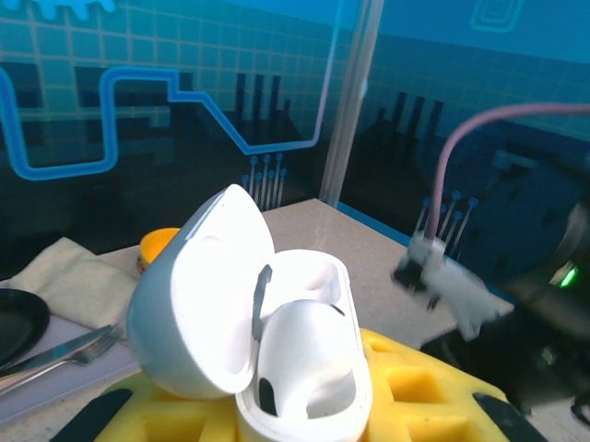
quick one: does the charging case at [194, 343] move right or left to get to the white earbud at [308, 350]? -> right
The white earbud at [308, 350] stays where it is. Does the lid at [224, 253] need to move up or down in the image to get there? -> down
depth check: moving the lid at [224, 253] to the charging case at [194, 343], does it go closer to the camera or farther from it? -> closer
Is the white earbud at [308, 350] narrow enough for fingers limited to a 3 centimeters opening? (yes/no) -> yes
